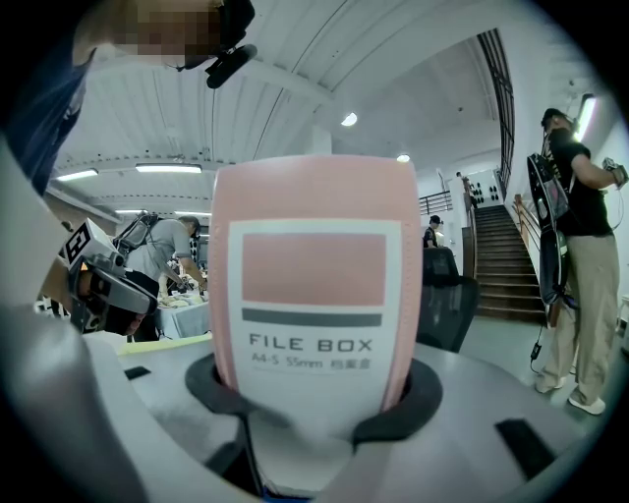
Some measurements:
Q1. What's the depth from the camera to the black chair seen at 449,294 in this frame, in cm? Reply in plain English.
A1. The distance between the lens and the black chair seen at 449,294 is 48.0 cm.

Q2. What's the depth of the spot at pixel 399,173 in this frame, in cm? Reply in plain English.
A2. The distance between the lens and the spot at pixel 399,173 is 5.7 cm.

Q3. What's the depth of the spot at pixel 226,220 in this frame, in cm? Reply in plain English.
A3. The distance between the lens and the spot at pixel 226,220 is 6.1 cm.

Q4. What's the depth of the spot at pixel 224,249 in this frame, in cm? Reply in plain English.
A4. The distance between the lens and the spot at pixel 224,249 is 6.0 cm.

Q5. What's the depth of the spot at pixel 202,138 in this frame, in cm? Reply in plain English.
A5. The distance between the lens and the spot at pixel 202,138 is 156.2 cm.

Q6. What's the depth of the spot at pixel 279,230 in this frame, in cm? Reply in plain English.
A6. The distance between the lens and the spot at pixel 279,230 is 5.9 cm.

